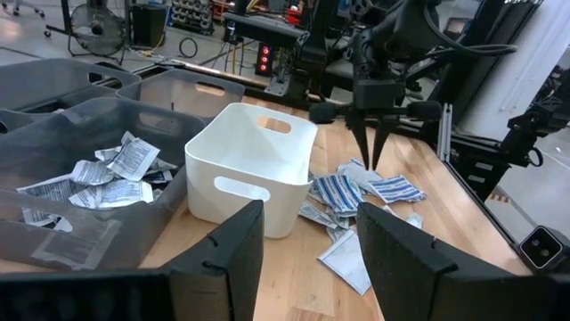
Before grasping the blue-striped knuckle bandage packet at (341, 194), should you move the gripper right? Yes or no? Yes.
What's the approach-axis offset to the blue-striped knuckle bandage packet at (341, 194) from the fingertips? 278 millimeters.
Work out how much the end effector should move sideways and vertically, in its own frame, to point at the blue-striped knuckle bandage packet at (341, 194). Right: 66 millimeters, then down: 129 millimeters.
